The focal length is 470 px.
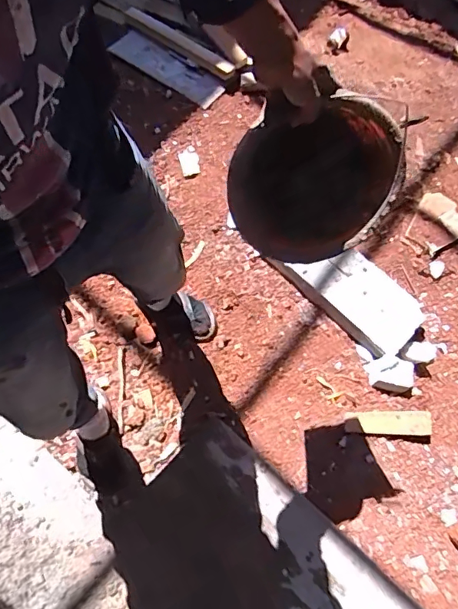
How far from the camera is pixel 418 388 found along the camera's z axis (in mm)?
1342

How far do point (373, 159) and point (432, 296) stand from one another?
0.912 meters

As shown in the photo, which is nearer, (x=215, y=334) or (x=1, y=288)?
(x=1, y=288)

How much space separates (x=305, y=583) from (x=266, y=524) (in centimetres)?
15.1

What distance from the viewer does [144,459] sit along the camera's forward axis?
1.235 m

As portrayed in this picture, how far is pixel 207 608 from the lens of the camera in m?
1.080

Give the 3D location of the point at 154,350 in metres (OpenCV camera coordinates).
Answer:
(-0.214, 0.133, 1.350)

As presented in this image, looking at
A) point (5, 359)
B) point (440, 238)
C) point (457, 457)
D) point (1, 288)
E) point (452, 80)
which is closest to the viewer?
point (1, 288)

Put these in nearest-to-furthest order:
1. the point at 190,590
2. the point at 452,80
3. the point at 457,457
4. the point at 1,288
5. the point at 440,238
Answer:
the point at 1,288
the point at 190,590
the point at 457,457
the point at 440,238
the point at 452,80

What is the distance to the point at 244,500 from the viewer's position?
117.6 cm

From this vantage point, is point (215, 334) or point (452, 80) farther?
point (452, 80)

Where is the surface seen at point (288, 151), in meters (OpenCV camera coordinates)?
(0.092, -0.236, 0.729)

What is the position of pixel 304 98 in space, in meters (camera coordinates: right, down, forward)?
(0.091, -0.248, 0.568)

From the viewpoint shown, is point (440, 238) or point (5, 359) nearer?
point (5, 359)

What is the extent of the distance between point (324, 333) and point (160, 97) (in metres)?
1.025

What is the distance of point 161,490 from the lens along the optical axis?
1.200 metres

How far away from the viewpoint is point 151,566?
1.114 meters

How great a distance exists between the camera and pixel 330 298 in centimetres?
138.4

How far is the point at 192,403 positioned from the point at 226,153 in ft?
2.876

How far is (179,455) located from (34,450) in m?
0.374

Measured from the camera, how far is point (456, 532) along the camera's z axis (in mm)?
1182

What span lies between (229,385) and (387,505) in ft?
1.682

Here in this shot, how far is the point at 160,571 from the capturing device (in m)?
1.111
